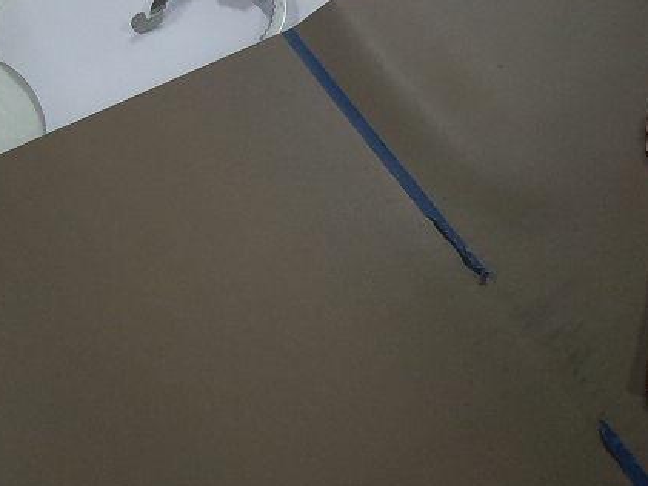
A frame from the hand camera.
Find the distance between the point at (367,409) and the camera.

The depth is 42.2 centimetres.

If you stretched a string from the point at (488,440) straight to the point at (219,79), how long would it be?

roughly 31.8 centimetres

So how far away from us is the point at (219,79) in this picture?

The camera is 53.9 centimetres from the point at (219,79).

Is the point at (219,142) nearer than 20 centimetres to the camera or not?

nope

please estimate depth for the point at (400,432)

Roughly 41.6 centimetres from the viewpoint.

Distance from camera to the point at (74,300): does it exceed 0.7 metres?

nope

